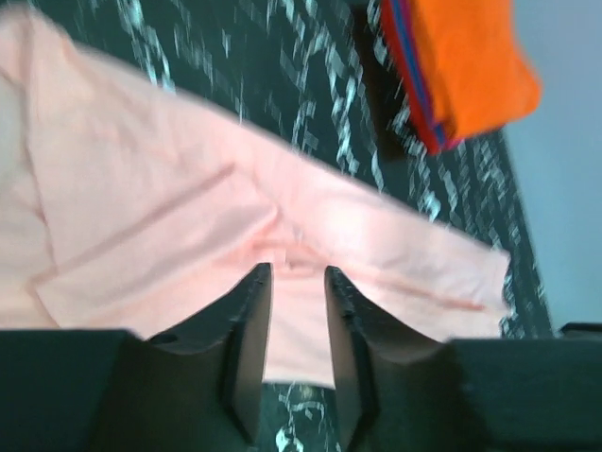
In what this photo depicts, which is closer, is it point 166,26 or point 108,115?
point 108,115

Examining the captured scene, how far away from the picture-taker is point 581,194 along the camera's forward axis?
616 millimetres

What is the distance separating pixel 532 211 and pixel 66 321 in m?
0.72

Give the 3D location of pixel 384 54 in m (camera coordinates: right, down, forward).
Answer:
(0.108, -0.224, 0.479)

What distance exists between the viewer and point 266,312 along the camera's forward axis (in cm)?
12.6

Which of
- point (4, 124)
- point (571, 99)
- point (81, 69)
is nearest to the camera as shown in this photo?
point (4, 124)

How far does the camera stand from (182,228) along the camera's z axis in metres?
0.31

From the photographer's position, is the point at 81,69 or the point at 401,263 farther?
the point at 401,263

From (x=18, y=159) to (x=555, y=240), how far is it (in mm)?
779

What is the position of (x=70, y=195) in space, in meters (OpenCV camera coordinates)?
(-0.166, -0.022, 0.264)

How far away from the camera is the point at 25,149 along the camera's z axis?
0.25 m

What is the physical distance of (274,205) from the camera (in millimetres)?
358

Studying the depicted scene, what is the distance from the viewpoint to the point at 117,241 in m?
0.28

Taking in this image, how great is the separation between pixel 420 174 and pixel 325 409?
1.031 feet

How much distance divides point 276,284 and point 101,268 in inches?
5.78

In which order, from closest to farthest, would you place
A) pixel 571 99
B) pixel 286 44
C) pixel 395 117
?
1. pixel 286 44
2. pixel 395 117
3. pixel 571 99

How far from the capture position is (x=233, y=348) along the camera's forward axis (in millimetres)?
72

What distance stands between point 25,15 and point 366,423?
339 mm

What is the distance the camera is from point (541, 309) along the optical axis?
64.7cm

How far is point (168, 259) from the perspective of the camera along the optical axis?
297 mm

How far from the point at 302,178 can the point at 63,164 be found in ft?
0.68

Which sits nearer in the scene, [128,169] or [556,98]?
[128,169]

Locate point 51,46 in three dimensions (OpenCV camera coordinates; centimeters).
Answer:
(-18.1, -13.0, 26.7)
